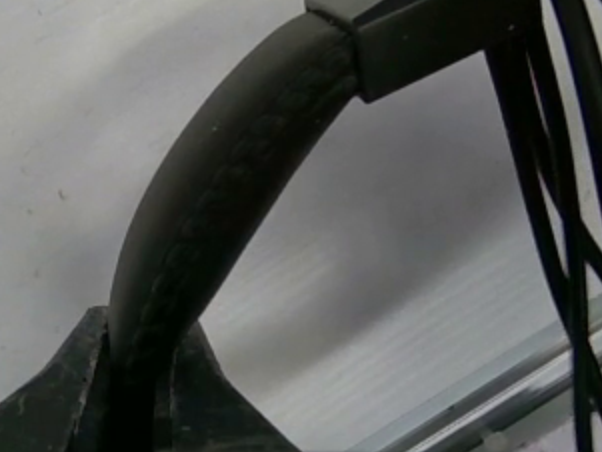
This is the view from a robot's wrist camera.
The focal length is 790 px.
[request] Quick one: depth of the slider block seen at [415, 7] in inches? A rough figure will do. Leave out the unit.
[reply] 4
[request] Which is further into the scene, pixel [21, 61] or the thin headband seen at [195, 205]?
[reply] pixel [21, 61]
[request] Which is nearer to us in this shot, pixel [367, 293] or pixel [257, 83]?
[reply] pixel [257, 83]
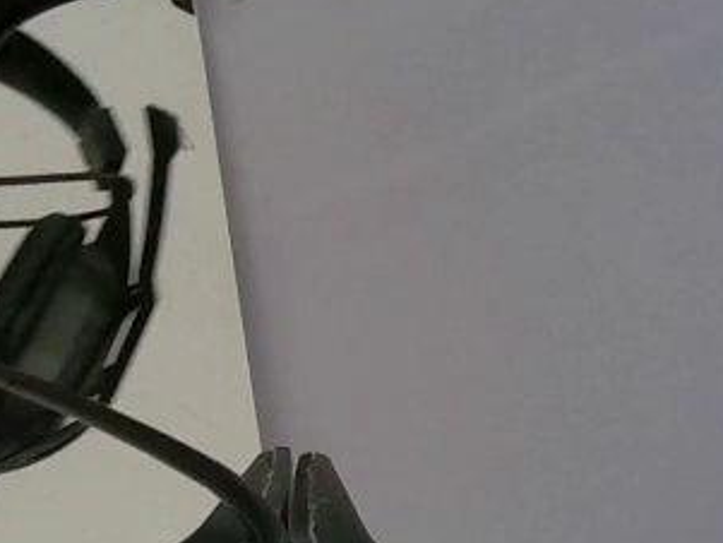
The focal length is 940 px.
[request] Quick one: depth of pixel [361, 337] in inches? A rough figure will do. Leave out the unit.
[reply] 33
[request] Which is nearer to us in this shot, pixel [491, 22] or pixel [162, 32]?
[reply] pixel [491, 22]
